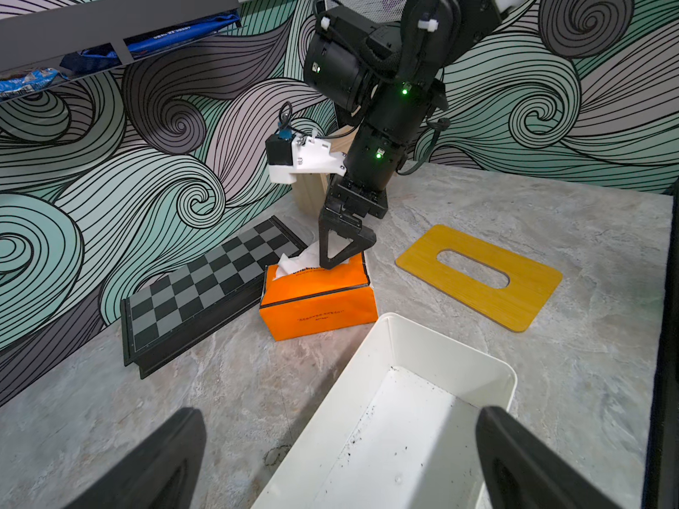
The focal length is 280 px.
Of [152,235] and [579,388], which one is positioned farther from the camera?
[152,235]

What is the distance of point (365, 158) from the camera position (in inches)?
12.16

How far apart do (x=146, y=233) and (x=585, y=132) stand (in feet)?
2.853

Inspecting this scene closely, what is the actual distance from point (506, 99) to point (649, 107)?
218mm

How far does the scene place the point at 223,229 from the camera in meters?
0.687

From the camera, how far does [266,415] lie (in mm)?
348

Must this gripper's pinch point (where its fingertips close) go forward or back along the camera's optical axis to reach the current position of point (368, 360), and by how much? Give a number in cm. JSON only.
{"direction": "forward", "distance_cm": 20.5}

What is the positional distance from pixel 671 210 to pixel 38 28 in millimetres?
859

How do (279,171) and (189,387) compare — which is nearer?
(279,171)

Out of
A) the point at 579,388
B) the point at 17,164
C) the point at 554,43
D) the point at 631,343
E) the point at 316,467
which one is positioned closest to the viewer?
the point at 316,467

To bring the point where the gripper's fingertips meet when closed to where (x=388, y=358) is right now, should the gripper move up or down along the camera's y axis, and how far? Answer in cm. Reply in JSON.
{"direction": "down", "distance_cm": 6.4}

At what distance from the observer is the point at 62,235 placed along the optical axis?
47.7 centimetres

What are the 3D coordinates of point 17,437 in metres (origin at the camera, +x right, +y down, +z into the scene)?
(-0.457, 0.243, 0.398)

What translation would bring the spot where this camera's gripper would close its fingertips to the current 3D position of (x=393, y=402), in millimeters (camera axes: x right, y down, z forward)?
(62, 108, 232)

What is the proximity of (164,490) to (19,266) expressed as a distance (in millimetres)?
588

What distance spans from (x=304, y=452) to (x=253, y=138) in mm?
633

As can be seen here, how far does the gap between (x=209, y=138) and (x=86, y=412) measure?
496 mm

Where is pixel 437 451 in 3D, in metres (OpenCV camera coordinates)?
(0.099, 0.186, 0.284)

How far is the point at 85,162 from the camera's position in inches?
18.68

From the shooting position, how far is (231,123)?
2.091 ft

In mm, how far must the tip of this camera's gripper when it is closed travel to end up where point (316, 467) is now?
222

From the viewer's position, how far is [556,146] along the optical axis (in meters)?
0.588

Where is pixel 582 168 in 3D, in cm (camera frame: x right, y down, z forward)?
(49.0, -16.3, 58.0)

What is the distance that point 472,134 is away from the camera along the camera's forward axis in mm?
676

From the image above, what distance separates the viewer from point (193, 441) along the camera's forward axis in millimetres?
89

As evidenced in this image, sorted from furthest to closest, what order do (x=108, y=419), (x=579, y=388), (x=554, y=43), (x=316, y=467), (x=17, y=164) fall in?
(x=554, y=43)
(x=17, y=164)
(x=108, y=419)
(x=579, y=388)
(x=316, y=467)

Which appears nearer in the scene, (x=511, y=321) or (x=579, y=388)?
(x=579, y=388)
